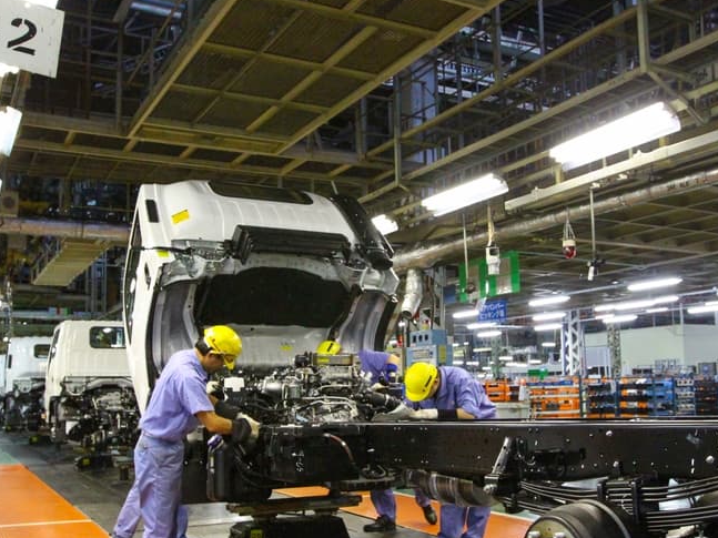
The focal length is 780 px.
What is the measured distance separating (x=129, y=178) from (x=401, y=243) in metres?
5.09

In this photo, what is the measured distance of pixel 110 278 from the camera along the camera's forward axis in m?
24.4

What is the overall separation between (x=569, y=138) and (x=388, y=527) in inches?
172

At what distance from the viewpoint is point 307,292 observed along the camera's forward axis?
6288 mm

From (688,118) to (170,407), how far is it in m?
6.28

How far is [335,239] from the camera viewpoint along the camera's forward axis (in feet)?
19.9

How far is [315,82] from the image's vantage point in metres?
8.31

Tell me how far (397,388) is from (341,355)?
0.56 m

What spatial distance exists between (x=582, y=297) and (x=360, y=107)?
50.5ft

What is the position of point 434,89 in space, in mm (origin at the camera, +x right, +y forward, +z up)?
(1050, 10899, 2480)

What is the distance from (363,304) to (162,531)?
8.40 ft

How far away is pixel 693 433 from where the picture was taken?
263cm

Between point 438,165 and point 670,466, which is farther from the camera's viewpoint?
point 438,165

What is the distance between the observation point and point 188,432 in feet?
15.8

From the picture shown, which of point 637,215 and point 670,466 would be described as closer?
point 670,466

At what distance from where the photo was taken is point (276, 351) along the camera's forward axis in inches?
251

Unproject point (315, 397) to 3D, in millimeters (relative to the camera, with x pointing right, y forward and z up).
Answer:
(-281, 5068, -841)

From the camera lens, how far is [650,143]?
9945mm

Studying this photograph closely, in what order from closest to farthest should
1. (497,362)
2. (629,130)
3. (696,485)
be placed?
(696,485), (629,130), (497,362)

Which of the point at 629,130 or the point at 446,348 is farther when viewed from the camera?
the point at 446,348

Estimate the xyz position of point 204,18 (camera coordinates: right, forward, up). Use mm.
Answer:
(-1373, 7155, 2235)

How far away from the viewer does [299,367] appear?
5.40 metres

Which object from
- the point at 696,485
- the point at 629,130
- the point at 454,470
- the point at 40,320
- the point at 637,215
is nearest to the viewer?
the point at 696,485
